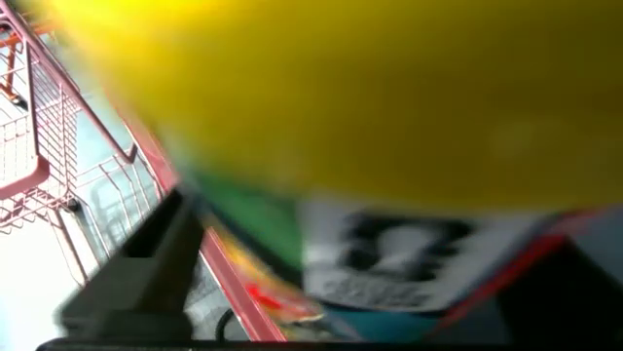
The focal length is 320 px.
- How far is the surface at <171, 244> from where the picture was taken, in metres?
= 0.082
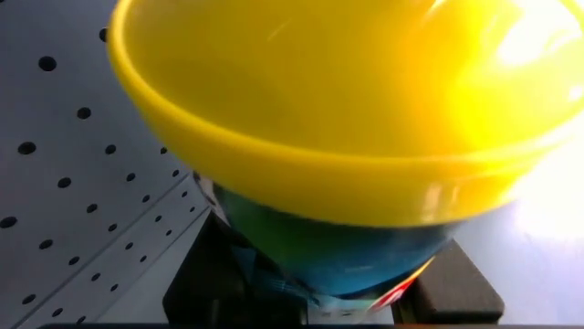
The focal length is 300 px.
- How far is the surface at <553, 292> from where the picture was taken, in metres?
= 0.207
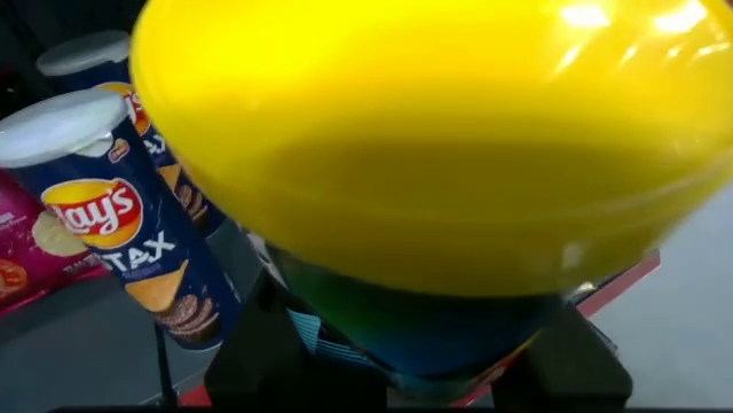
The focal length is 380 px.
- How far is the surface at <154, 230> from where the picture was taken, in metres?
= 0.223
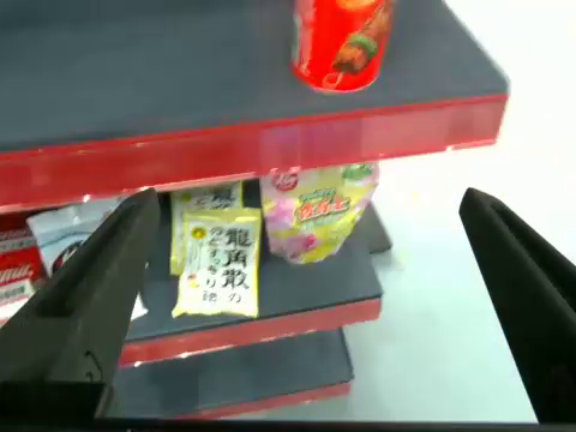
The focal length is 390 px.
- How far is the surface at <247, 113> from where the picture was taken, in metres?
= 0.273
